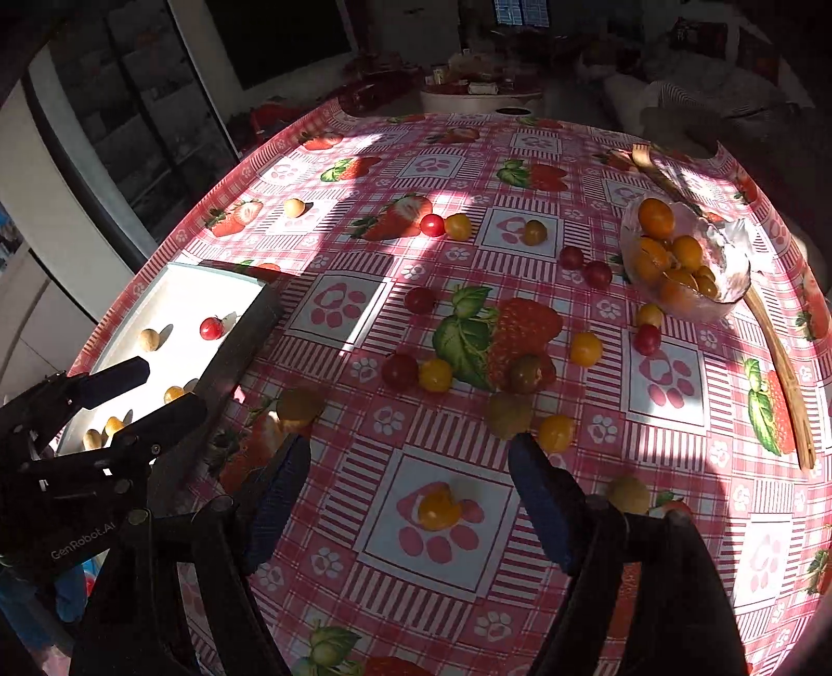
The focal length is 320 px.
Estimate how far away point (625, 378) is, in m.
0.170
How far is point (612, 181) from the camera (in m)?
0.289
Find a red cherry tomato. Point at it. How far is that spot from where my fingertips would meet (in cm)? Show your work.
Where the fingertips would meet: pixel (410, 443), depth ≈ 12.9 cm
Red cherry tomato: pixel (420, 299), depth ≈ 21.7 cm
Ahead = object depth - fingertip depth = 21.7 - 12.9 = 8.8 cm
Right of the fingertips ≈ 0.8 cm
Down from the fingertips ≈ -7.5 cm
Distance = √(ahead² + right² + down²) = √(8.8² + 0.8² + (-7.5)²) = 11.6 cm
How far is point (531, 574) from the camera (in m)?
0.125
